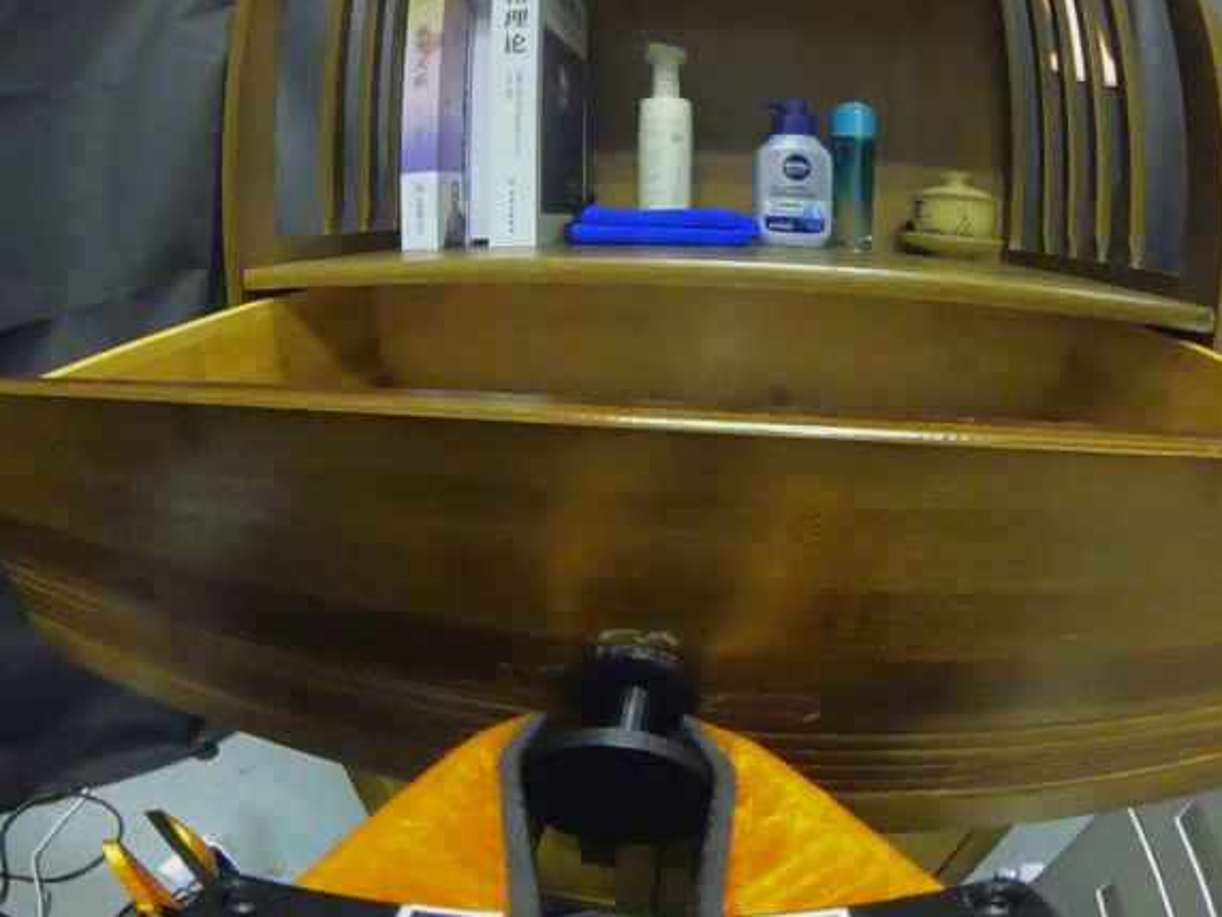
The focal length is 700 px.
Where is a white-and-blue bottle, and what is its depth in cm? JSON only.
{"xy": [793, 178], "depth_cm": 49.3}
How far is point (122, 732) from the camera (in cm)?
77.5
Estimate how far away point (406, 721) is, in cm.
16.8
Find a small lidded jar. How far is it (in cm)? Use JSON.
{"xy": [956, 214], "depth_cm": 49.1}
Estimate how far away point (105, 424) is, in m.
0.15
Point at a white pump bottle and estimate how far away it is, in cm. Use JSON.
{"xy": [665, 129], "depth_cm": 49.8}
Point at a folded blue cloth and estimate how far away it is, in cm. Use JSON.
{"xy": [663, 225], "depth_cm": 47.3}
